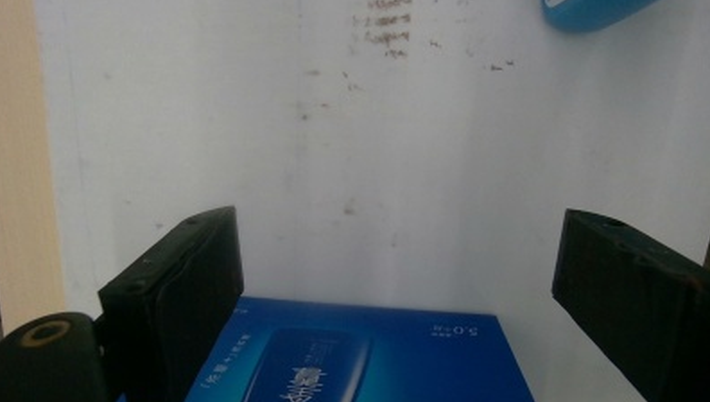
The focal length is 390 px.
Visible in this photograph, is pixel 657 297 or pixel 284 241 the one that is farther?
pixel 284 241

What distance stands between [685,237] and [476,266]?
148 mm

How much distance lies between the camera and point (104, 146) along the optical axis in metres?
0.308

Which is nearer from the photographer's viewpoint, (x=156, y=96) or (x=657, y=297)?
(x=657, y=297)

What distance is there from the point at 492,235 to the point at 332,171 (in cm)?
12.7

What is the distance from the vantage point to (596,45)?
25.5cm

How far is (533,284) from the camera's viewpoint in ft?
0.954

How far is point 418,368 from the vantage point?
0.762 feet

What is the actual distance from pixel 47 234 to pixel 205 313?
34.4cm

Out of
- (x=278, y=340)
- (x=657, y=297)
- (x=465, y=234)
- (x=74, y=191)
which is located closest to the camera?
(x=657, y=297)

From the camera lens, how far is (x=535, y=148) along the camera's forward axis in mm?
271

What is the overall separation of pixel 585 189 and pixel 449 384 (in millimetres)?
167

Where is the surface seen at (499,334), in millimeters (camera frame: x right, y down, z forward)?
(101, 94, 272)

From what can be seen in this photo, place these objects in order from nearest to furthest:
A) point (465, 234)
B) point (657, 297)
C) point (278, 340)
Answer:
1. point (657, 297)
2. point (278, 340)
3. point (465, 234)

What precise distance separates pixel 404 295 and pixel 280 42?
8.23 inches

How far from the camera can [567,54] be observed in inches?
10.14

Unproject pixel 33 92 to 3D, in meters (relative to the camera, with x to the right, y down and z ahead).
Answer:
(-0.253, -0.085, 0.306)

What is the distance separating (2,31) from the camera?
0.299 m

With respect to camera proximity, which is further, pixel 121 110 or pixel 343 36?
pixel 121 110

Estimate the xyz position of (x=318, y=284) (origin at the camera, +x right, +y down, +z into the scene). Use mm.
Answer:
(-29, 66, 310)

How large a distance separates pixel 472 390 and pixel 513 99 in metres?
0.188

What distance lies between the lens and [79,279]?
0.336 m

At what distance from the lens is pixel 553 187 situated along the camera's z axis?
27.5cm
